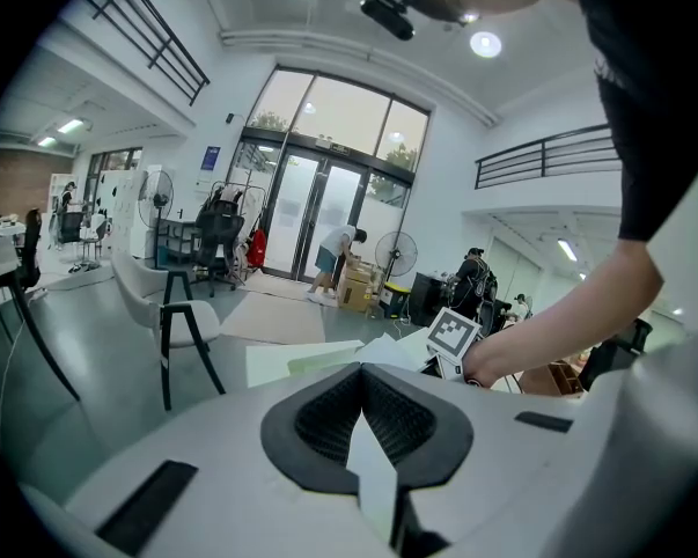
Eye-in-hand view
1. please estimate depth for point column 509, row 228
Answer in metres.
Roughly 3.34m from the viewpoint.
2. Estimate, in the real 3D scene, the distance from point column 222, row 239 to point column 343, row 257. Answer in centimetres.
Approximately 202cm.
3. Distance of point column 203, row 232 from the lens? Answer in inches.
Depth: 64in.
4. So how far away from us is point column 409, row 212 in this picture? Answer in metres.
It's about 3.09m away.
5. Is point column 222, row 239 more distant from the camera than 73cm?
yes
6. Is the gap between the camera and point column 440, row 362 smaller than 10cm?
no
